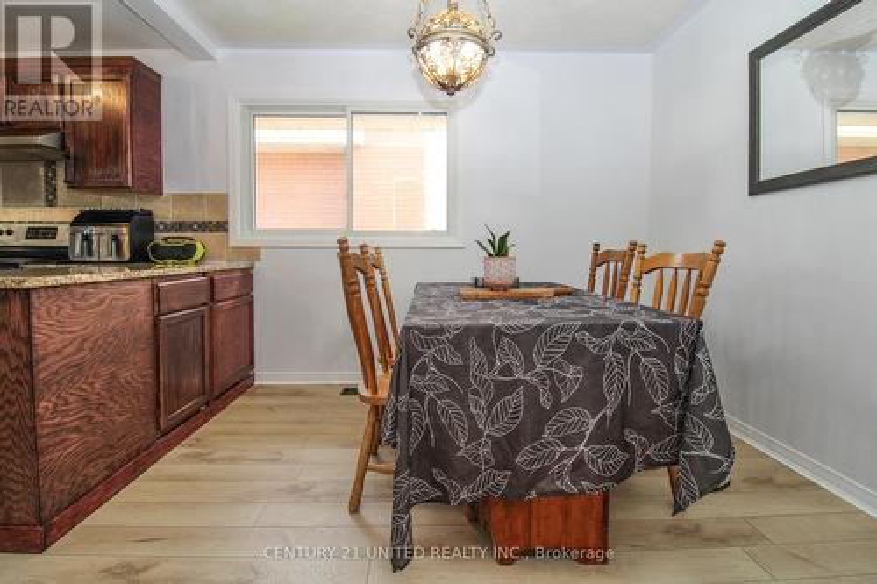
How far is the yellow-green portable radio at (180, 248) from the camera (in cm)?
328.5
